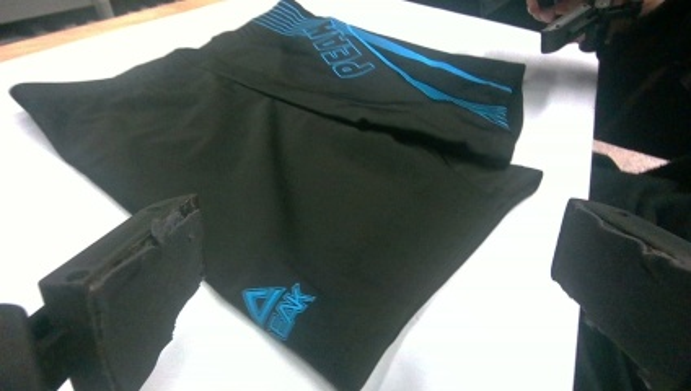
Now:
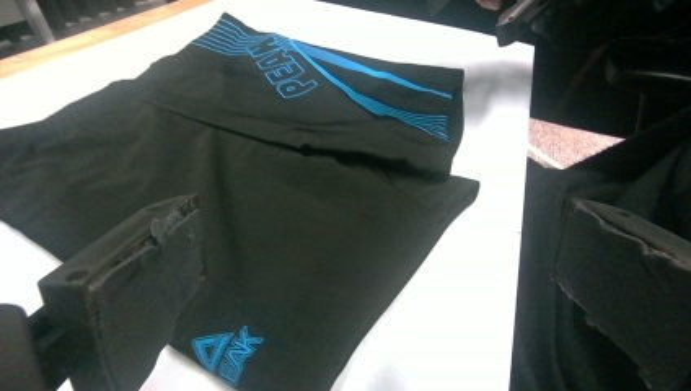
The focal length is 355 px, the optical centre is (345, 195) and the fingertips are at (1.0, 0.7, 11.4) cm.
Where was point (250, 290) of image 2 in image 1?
[301, 251]
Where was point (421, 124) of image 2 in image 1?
[480, 112]
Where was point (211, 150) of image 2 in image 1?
[267, 118]
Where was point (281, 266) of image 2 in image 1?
[333, 231]
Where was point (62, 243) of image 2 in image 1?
[122, 189]
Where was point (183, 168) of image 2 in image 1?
[240, 131]
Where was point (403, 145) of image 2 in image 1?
[463, 129]
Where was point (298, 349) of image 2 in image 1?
[351, 312]
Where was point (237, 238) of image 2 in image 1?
[290, 201]
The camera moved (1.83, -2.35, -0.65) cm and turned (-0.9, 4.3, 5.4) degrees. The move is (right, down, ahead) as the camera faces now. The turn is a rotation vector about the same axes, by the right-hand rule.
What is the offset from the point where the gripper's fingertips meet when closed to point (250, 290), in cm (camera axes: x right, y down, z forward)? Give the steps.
Same point in image 1: (301, 251)
Lens distortion: small
Corrected for the turn = (301, 251) rotated by (0.9, -4.3, -5.4) degrees = (279, 251)
Parallax in y = 251 - 290 = -39 px
Pixels from centre = 251 - 195 = 56 px
Depth = (focal length * move down - pixels from centre * move ahead) / parallax = (355 * (-2.35) - 56 * (-0.65)) / (-39) = (-834.25 - (-36.4)) / (-39) = -797.85 / (-39) = 20.5 cm
Right of the camera = (x - centre x) * depth / focal length = (250 - 345) * 20.5 / 355 = -5.5 cm
Down from the camera = (y - centre y) * depth / focal length = (290 - 195) * 20.5 / 355 = 5.5 cm
Offset = (right, down, depth) - fingertips = (-5.5, 5.5, 20.5) - (1.0, 0.7, 11.4) = (-6.5, 4.8, 9.1) cm
Between the fingers? no
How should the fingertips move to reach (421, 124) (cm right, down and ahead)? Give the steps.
Same point in image 1: (480, 112)
Lens distortion: small
Corrected for the turn = (480, 112) rotated by (0.9, -4.3, -5.4) degrees = (442, 97)
Parallax in y = 97 - 124 = -27 px
Pixels from centre = 97 - 195 = -98 px
Depth = (focal length * move down - pixels from centre * move ahead) / parallax = (355 * (-2.35) - (-98) * (-0.65)) / (-27) = (-834.25 - 63.7) / (-27) = -897.95 / (-27) = 33.3 cm
Right of the camera = (x - centre x) * depth / focal length = (421 - 345) * 33.3 / 355 = 7.1 cm
Down from the camera = (y - centre y) * depth / focal length = (124 - 195) * 33.3 / 355 = -6.7 cm
Offset = (right, down, depth) - fingertips = (7.1, -6.7, 33.3) - (1.0, 0.7, 11.4) = (6.1, -7.4, 21.9) cm
Between the fingers? no
